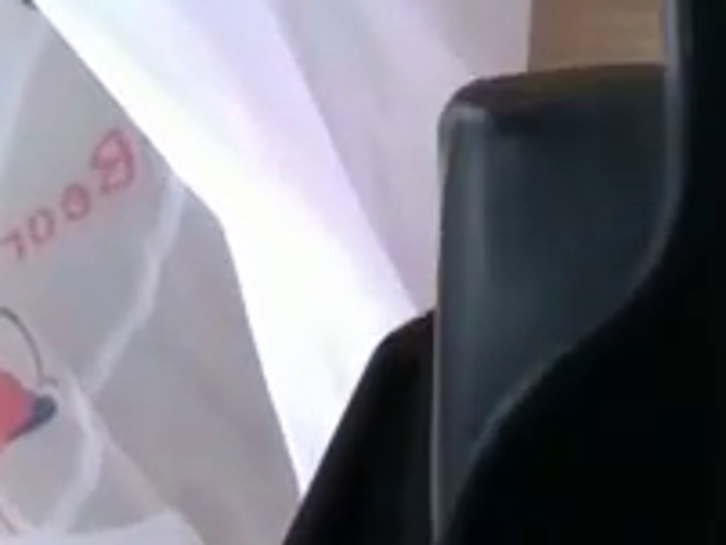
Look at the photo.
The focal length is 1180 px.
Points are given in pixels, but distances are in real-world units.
How much distance lies between the spot at 211,438 and the spot at 229,409, point to point?
Somewhere around 1.0 cm.
From where the camera stands, is the spot at 48,369 or the spot at 355,5 closer?
The closer one is the spot at 355,5.
Camera-to-spot at 229,409 range?
About 32.2 cm from the camera.
If I drew a straight line from the spot at 355,5 to the spot at 9,532, how long would it be?
About 18.9 cm.
How long would a straight line from the spot at 381,55 to the spot at 48,369 be?
Estimated: 19.1 cm.
How far back from the lens is the spot at 9,532?
About 32.3 cm from the camera.
